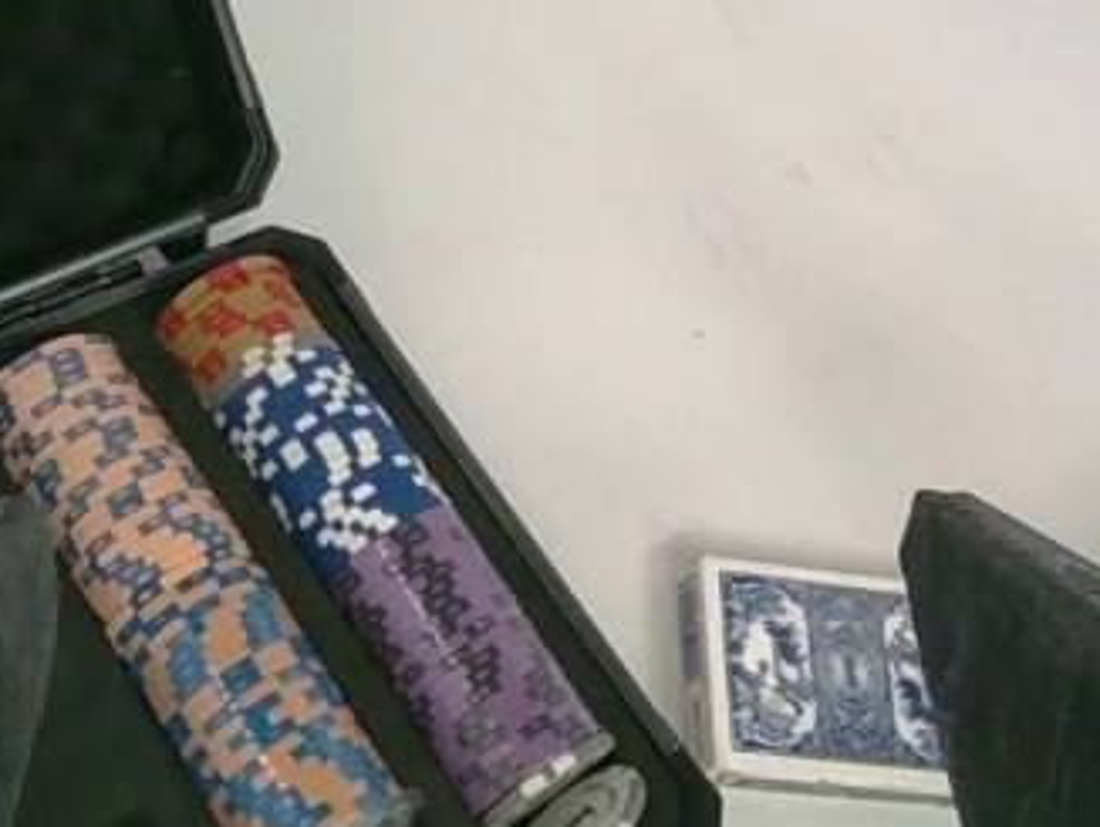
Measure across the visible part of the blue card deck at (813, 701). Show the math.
Actual span ≈ 6.7 cm
Edge pixels: (806, 791), (824, 573)
Span in the image = sqrt((824 - 806)^2 + (791 - 573)^2) = 219 px
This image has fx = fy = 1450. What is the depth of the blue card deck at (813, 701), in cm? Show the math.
Depth = focal length * actual span / span in the image = 1450 * 6.7 / 219 = 44.4 cm
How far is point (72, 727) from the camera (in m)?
0.328
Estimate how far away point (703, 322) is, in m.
0.509
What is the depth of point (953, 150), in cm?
59.3
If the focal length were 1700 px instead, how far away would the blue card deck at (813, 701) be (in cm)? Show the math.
Depth = focal length * actual span / span in the image = 1700 * 6.7 / 219 = 52.0 cm
